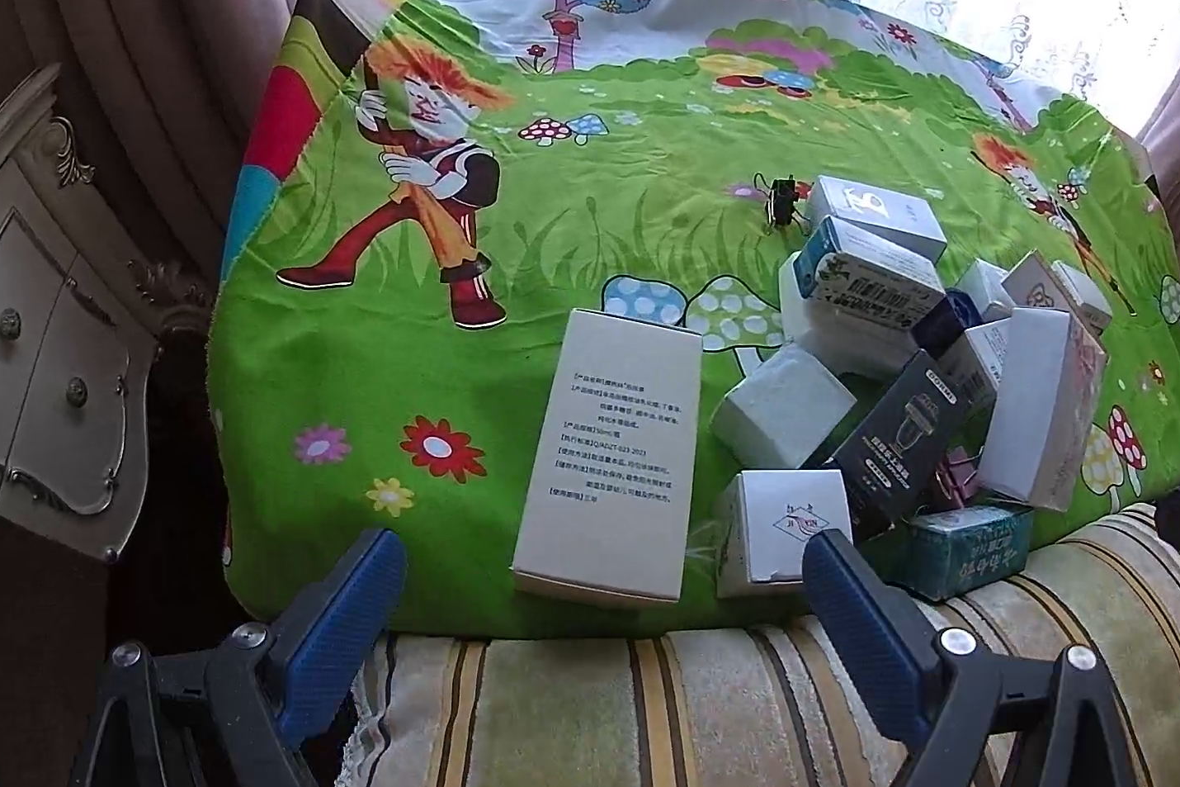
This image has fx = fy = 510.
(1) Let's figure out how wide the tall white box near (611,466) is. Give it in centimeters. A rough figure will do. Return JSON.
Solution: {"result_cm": 5}
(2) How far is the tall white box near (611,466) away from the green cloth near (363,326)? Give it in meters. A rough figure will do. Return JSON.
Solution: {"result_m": 0.14}
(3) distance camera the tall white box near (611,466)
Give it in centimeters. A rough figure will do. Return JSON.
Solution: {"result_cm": 16}
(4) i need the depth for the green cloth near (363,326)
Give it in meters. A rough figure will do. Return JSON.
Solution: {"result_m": 0.21}
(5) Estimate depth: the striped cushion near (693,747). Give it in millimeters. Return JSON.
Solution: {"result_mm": 117}
